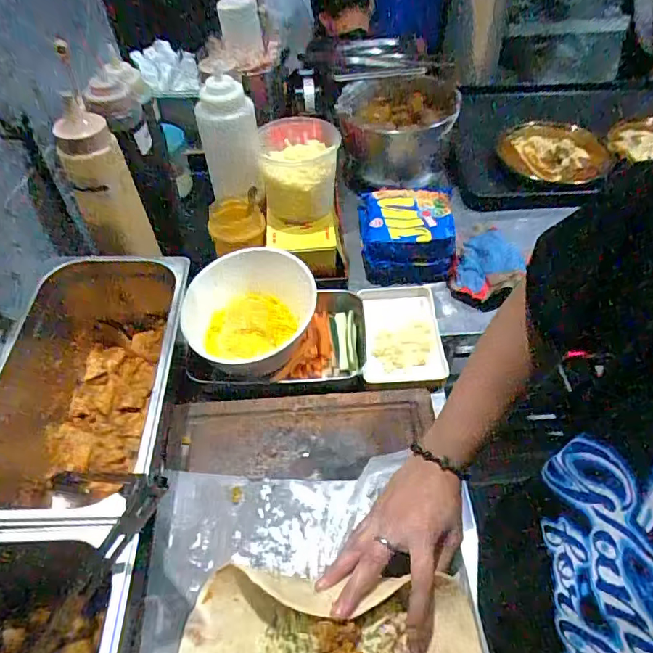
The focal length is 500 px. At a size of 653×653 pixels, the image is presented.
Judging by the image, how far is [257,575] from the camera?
43.1 cm

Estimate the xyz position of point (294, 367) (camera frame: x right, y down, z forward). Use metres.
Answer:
(-0.041, 0.053, 0.647)

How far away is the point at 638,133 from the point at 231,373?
2.901ft

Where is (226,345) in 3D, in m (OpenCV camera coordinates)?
(-0.133, 0.025, 0.666)

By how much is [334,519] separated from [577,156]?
0.784 meters

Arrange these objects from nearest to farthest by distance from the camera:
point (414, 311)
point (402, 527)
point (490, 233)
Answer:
1. point (402, 527)
2. point (414, 311)
3. point (490, 233)

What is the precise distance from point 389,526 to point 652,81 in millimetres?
1261

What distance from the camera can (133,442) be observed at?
56.1 cm

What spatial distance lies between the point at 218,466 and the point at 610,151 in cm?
88.0

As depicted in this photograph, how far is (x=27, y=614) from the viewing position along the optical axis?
0.459 meters

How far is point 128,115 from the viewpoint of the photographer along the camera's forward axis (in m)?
0.627

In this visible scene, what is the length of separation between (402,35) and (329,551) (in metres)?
0.919

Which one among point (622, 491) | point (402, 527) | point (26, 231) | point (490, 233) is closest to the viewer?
point (622, 491)

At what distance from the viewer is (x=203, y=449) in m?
0.561

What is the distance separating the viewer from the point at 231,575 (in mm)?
471

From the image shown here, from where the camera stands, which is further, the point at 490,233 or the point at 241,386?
the point at 490,233

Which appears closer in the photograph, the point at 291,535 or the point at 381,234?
the point at 291,535

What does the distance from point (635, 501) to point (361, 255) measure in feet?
1.741

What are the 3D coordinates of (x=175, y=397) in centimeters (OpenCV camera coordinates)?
(-17.8, 8.4, 59.3)

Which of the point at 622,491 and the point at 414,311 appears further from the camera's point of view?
the point at 414,311

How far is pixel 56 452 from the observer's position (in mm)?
570

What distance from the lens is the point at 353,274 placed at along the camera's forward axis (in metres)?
0.764

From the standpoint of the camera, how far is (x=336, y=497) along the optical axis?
521mm
